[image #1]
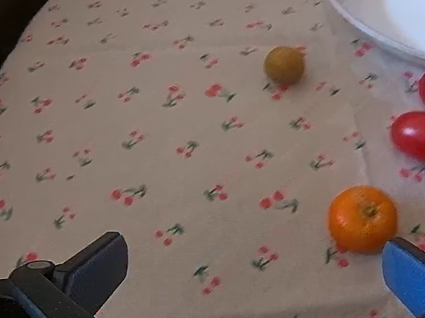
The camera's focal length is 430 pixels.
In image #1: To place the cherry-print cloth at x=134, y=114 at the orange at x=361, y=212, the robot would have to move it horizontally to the right in the image.
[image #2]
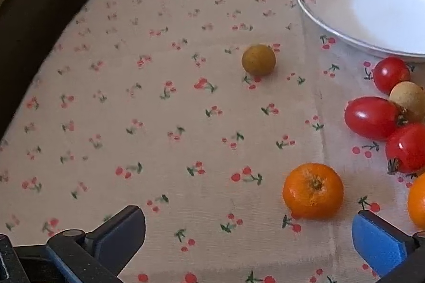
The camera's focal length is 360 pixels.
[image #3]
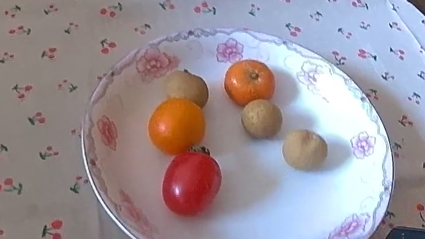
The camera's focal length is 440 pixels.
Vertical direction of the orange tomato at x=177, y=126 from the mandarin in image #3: down
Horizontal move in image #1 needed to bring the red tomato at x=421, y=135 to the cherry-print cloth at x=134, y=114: left.
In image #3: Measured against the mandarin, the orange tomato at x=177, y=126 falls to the left in the image.
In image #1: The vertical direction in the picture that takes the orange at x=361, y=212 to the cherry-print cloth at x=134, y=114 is up.
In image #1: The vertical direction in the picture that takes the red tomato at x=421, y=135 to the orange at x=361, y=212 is down.
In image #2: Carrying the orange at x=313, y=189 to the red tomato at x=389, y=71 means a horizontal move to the right in the frame.
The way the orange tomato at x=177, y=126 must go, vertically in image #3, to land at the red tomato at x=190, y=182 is down.
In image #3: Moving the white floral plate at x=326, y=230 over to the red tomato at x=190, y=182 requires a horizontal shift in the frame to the left.
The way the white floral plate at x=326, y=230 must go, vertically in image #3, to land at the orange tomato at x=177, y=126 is up.
